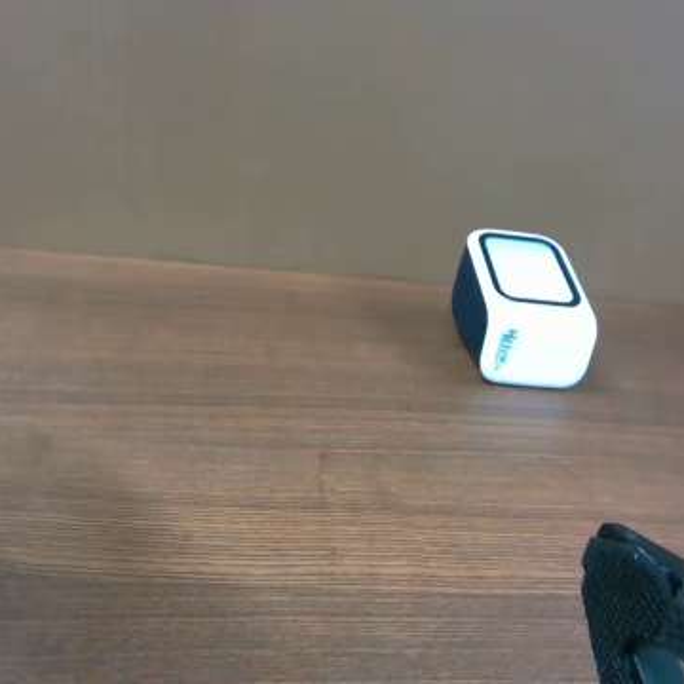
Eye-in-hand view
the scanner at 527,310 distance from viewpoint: 46.8 cm
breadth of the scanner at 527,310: 10.9 cm
